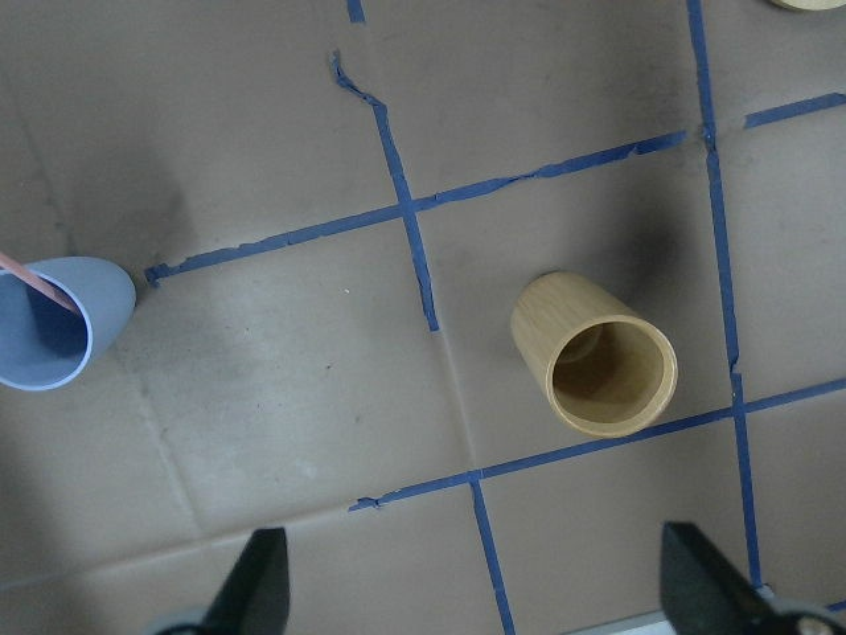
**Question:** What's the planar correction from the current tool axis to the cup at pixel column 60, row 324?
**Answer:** left 28.1 cm / up 2.6 cm

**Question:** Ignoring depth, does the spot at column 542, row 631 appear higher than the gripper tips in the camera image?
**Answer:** no

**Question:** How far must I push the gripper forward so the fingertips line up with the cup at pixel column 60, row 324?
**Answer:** 29.2 cm

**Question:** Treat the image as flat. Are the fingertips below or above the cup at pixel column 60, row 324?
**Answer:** below

